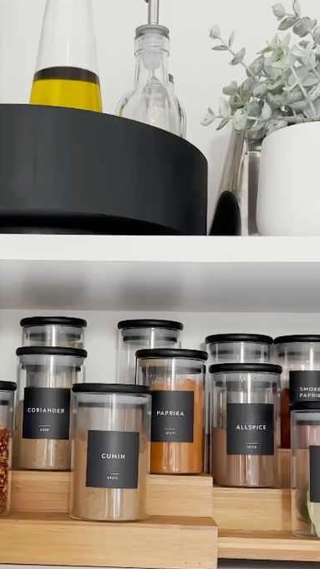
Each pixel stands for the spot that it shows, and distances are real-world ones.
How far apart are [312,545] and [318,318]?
0.38 m

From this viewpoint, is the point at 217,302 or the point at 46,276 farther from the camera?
the point at 217,302

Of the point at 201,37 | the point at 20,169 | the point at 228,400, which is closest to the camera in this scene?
the point at 20,169

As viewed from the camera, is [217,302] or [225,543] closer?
[225,543]

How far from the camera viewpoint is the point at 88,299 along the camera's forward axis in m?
1.01

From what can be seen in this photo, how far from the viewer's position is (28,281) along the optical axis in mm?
890

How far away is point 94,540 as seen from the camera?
0.77 meters

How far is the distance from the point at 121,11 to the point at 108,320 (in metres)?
0.49

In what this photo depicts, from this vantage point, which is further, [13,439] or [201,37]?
[201,37]

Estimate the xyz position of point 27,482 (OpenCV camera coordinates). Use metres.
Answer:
(-0.16, 0.24, 0.86)

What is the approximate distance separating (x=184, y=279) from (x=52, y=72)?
321 millimetres

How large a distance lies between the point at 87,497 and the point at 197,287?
29 centimetres

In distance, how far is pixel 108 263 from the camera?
0.78 metres

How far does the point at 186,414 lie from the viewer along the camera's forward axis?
884mm

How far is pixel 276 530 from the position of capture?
2.82 feet

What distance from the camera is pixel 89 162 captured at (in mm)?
775

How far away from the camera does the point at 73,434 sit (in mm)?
835

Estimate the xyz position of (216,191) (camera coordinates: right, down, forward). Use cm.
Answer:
(8, -14, 114)

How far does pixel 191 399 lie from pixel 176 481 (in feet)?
0.33

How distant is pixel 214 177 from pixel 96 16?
0.32m

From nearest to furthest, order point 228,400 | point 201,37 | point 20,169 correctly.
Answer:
point 20,169 → point 228,400 → point 201,37

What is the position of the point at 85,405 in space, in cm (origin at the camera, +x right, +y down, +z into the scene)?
(-9, 14, 83)

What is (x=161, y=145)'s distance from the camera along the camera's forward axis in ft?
2.67
